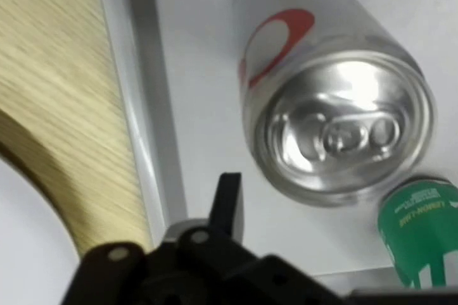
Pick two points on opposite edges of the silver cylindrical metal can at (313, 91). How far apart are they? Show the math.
True span ≈ 5.7 cm
Edges: (250, 153), (380, 26)
Apparent span = √((380 − 250)² + (153 − 26)²) = 182 px
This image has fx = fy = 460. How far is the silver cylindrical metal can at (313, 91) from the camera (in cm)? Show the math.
Depth = focal length × true span ÷ apparent span = 460 × 5.7 ÷ 182 = 14.4 cm
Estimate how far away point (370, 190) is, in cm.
15.3
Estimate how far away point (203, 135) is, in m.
0.25
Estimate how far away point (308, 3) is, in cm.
16.1
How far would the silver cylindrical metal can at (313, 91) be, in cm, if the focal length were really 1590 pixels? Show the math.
Depth = focal length × true span ÷ apparent span = 1590 × 5.7 ÷ 182 = 49.8 cm
